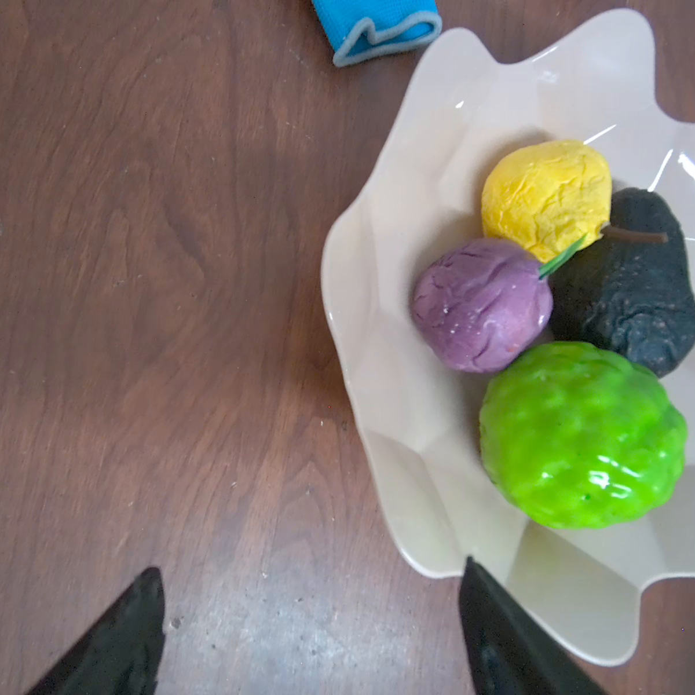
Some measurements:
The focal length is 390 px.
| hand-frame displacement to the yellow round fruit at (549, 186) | right 4.2 inches, up 2.9 inches, forward 4.9 inches |
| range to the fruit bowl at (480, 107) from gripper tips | 7.8 inches |
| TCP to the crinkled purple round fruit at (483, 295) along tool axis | 3.8 inches |
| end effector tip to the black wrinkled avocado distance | 7.4 inches |
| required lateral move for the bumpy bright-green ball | right |
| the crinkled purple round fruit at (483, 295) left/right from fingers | right 2.9 inches |
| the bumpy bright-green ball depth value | 6.0 inches |
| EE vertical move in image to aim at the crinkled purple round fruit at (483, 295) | up |
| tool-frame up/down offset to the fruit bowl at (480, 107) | up 4.1 inches |
